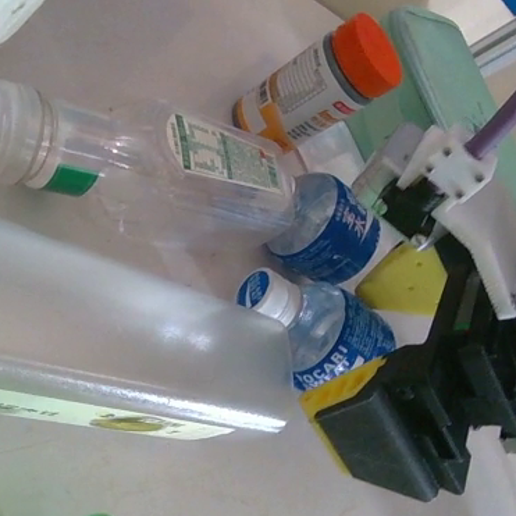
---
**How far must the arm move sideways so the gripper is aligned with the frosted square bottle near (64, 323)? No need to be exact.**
left: 6 cm

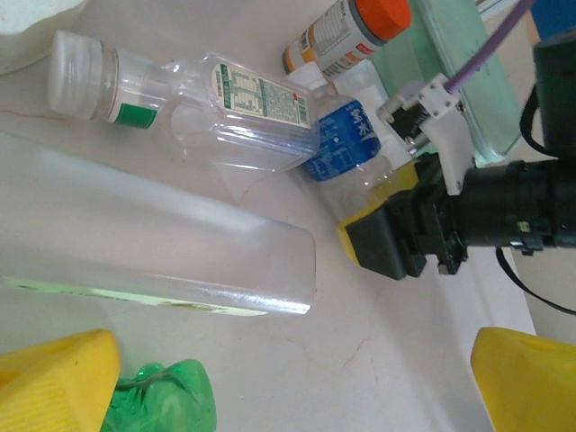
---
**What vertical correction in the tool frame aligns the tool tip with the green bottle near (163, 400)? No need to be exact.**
down: 7 cm

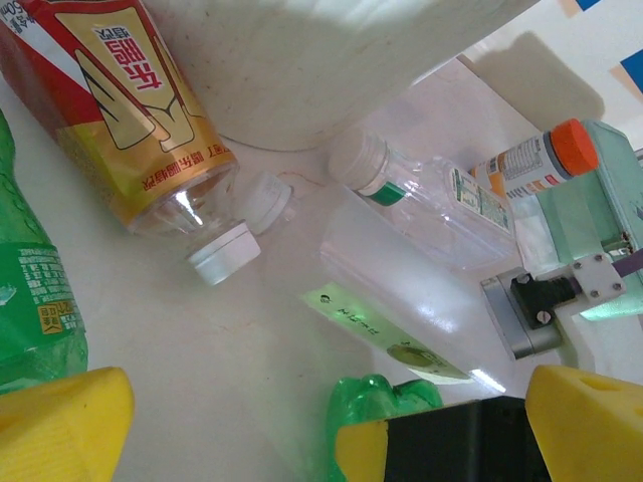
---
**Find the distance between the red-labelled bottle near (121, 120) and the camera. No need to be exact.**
~15 cm

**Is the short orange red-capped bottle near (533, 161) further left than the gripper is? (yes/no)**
no

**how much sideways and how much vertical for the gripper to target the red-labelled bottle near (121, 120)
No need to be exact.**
left: 8 cm; up: 5 cm

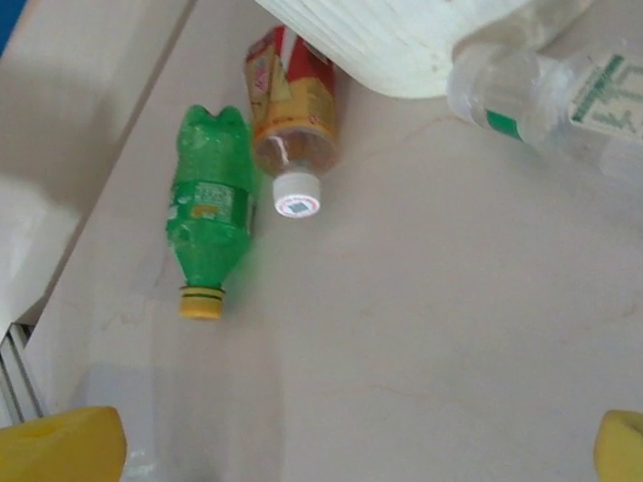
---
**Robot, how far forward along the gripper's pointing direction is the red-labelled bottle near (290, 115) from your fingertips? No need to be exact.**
~25 cm

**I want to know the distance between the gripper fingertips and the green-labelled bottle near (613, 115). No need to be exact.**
~16 cm

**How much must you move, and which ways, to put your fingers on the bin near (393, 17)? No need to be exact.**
right: 2 cm; up: 7 cm; forward: 19 cm

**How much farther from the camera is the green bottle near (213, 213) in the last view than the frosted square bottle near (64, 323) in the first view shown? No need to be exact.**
16 cm

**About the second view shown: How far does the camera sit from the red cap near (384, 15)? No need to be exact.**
~26 cm

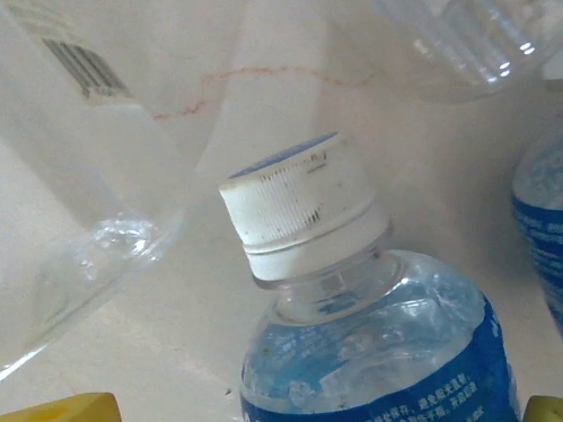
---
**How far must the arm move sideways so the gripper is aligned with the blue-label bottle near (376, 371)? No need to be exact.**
right: 1 cm

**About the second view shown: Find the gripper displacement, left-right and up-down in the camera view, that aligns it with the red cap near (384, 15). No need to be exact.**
right: 7 cm; up: 9 cm

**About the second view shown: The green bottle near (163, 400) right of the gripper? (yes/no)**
no

